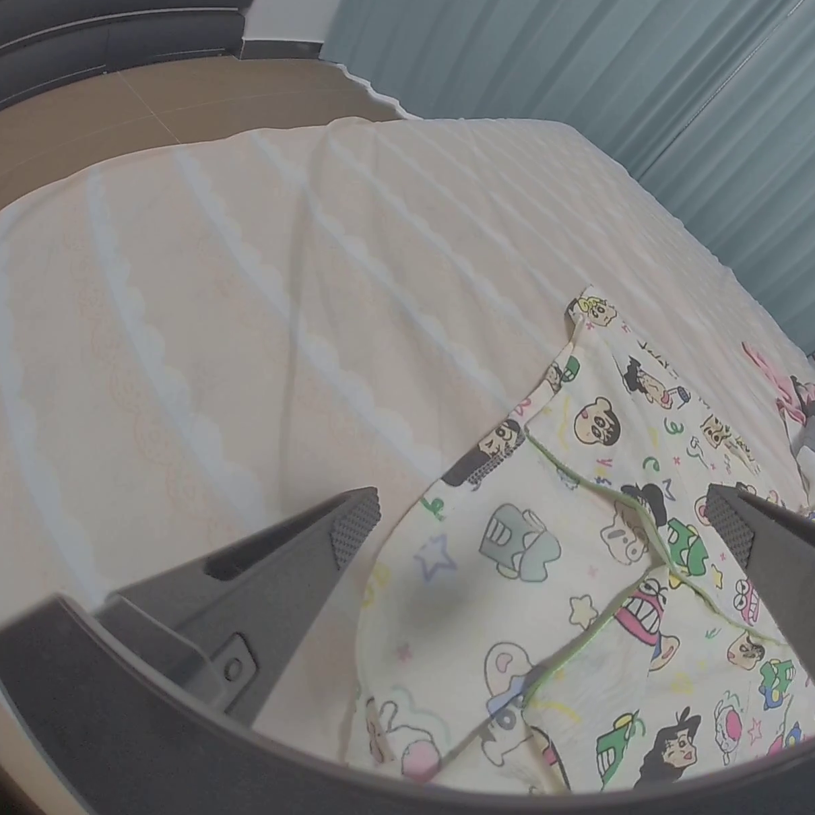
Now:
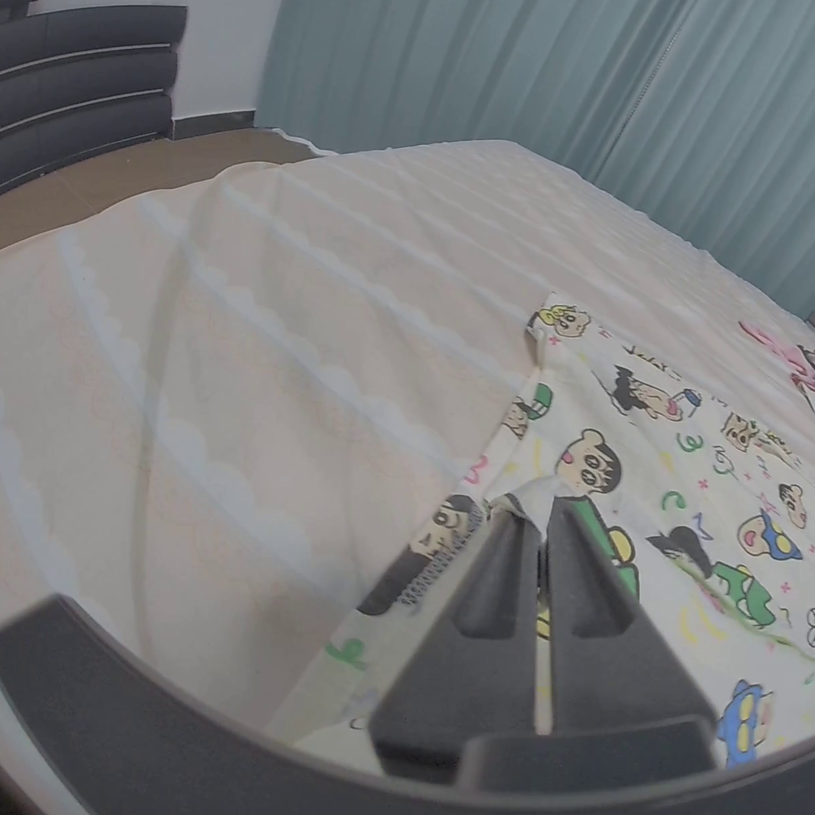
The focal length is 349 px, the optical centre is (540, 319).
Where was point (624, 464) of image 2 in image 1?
[622, 429]
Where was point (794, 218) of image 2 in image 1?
out of view
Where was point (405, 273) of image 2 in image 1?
[480, 248]
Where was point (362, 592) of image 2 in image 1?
[444, 469]
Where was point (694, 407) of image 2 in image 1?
[683, 402]
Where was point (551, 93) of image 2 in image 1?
[616, 86]
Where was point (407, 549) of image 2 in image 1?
[476, 448]
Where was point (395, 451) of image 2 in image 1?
[470, 383]
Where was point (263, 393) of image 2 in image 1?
[380, 325]
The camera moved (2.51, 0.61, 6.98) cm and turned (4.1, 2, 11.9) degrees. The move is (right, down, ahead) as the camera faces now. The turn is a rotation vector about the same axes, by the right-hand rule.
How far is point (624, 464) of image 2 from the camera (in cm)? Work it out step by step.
Same point in image 1: (622, 429)
Lens distortion: too large to triangulate
Estimated depth ≈ 19.7 cm
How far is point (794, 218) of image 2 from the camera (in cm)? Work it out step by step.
Same point in image 1: out of view, so can't triangulate
Estimated depth ≈ 125.6 cm
